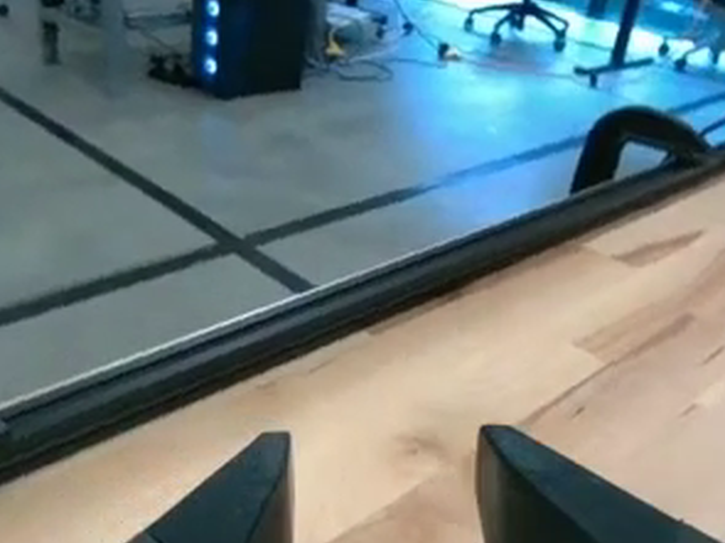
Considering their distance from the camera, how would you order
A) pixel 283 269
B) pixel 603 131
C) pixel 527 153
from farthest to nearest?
pixel 527 153
pixel 283 269
pixel 603 131

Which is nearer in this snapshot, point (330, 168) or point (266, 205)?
point (266, 205)

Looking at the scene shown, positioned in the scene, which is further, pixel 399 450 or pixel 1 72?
pixel 1 72

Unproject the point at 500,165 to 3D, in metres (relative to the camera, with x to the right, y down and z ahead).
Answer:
(0.537, -0.414, 3.242)

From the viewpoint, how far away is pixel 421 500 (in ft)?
1.022

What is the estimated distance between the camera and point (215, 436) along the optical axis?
12.88 inches

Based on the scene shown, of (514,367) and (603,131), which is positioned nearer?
(514,367)

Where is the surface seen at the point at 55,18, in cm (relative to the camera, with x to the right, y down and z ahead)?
(-140.4, -114.9, 360.1)

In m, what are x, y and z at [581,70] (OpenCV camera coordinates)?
(1.226, -1.134, 4.686)

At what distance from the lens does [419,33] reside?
5.032m

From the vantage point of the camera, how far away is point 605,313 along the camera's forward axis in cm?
47.1

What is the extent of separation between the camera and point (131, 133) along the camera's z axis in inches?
121.74

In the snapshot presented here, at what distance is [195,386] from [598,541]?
0.296 m

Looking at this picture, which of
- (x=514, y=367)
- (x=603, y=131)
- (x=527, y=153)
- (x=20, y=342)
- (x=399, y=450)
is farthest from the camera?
(x=527, y=153)

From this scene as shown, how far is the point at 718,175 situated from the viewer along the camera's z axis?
0.713 meters

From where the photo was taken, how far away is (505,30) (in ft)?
17.336

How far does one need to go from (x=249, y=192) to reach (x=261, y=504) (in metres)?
2.683

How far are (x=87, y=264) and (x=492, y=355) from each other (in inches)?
75.76

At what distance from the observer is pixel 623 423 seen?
377mm

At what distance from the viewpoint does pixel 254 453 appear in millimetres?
95

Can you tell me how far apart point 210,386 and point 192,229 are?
2.116 m

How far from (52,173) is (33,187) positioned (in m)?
0.136

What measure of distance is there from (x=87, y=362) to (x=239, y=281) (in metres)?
0.538
